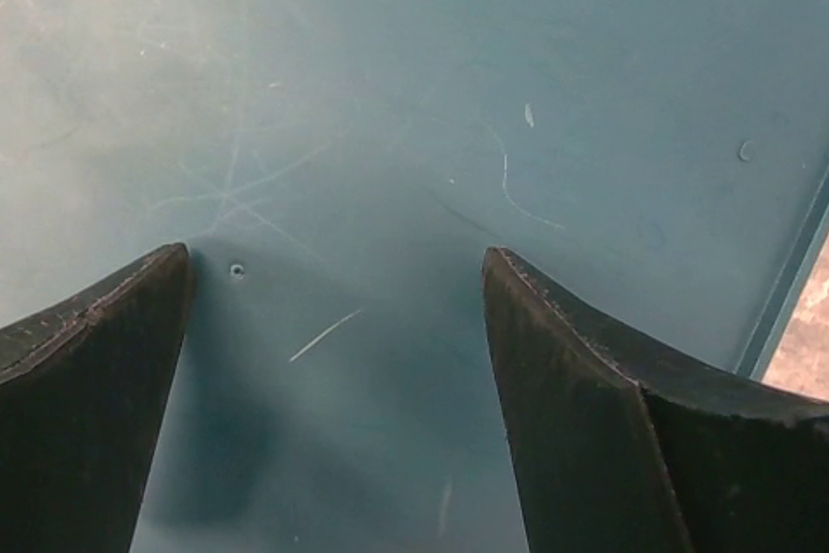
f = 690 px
How far is the lid seen at (358, 26) from the end effector fingertips? Spell it out. Answer: Five centimetres
